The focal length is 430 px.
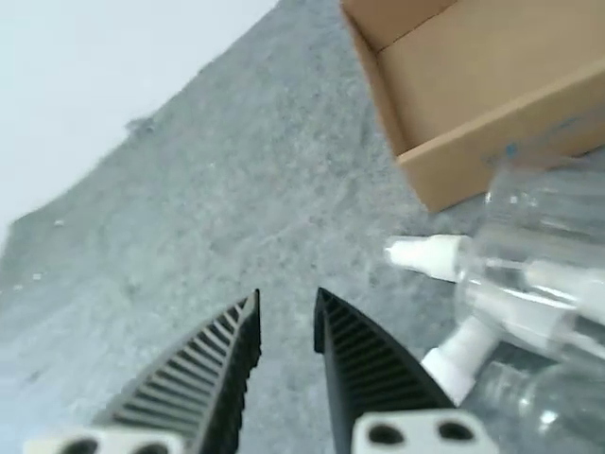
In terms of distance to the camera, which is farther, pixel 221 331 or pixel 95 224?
pixel 95 224

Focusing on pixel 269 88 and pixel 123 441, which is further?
pixel 269 88

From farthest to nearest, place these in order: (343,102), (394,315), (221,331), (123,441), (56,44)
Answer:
(56,44), (343,102), (394,315), (221,331), (123,441)

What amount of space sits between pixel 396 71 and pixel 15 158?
49.3 cm

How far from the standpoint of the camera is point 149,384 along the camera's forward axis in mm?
86

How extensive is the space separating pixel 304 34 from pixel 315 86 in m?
0.065

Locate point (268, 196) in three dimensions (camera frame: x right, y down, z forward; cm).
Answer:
(-2.7, -2.6, 32.7)

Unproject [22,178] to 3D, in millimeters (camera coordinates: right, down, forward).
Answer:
(-375, -69, 568)

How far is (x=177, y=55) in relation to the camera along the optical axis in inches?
18.56

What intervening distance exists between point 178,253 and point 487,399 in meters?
0.267

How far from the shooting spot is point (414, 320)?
0.227m

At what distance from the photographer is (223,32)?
46.1 cm

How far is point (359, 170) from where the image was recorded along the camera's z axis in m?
0.287

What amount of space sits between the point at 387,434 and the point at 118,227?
0.418 metres

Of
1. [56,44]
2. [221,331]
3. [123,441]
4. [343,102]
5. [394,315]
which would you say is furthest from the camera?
[56,44]

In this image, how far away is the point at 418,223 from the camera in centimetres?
24.7

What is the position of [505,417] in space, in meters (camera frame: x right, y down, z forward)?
(0.086, 0.080, 0.183)

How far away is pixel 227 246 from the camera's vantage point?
0.334m

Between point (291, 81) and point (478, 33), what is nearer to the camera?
point (478, 33)

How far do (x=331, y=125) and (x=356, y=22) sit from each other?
0.230ft

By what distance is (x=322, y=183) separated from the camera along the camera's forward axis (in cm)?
30.1

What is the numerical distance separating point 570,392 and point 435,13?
0.808ft

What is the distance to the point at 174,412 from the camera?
0.079 m
